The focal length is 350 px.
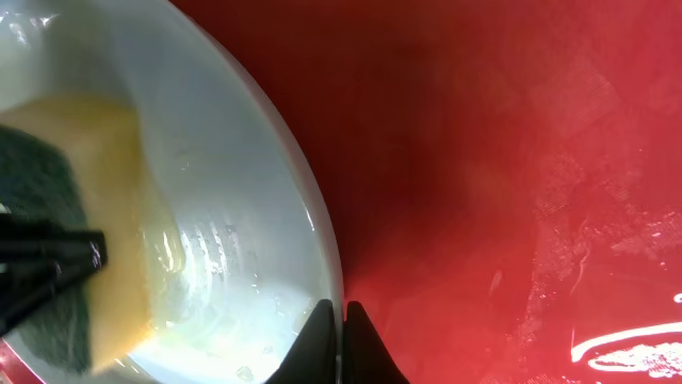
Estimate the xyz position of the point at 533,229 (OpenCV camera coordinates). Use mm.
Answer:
(47, 9, 82)

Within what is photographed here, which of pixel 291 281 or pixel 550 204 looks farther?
pixel 291 281

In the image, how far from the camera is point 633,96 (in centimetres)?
6.8

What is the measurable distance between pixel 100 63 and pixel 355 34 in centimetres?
8.6

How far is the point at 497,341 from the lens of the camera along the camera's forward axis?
95 mm

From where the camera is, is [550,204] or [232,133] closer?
[550,204]

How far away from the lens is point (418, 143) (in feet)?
0.280

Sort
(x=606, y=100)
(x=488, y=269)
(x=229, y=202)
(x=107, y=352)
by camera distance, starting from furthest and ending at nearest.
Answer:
(x=107, y=352) > (x=229, y=202) > (x=488, y=269) > (x=606, y=100)

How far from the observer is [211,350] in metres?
0.137

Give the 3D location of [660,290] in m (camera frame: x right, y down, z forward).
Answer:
(0.072, 0.022, 0.077)

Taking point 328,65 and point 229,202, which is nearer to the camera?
point 328,65

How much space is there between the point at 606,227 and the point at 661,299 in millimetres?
21

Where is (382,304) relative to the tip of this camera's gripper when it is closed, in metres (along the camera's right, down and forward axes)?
(0.014, 0.000, 0.010)

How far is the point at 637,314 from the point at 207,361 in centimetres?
14.3

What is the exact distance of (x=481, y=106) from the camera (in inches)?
3.06

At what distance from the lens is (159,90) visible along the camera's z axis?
0.106 metres

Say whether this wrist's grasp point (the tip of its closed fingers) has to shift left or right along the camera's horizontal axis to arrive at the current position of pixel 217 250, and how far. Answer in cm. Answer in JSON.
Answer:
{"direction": "left", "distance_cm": 4.1}

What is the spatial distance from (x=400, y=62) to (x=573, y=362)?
89 mm

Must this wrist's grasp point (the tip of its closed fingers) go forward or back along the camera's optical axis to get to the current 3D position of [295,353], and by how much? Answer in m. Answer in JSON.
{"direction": "back", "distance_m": 0.031}

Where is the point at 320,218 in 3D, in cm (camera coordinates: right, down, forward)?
(-0.5, 0.8, 10.1)

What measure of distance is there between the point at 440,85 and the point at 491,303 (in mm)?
58

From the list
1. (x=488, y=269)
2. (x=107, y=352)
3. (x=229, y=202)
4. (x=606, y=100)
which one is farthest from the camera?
(x=107, y=352)

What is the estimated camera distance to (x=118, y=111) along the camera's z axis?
113 mm

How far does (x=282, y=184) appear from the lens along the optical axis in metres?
0.101

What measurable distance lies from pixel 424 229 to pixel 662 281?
2.06 inches

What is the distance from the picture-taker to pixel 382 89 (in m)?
0.084

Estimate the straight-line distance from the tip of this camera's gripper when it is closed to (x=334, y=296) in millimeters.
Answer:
12
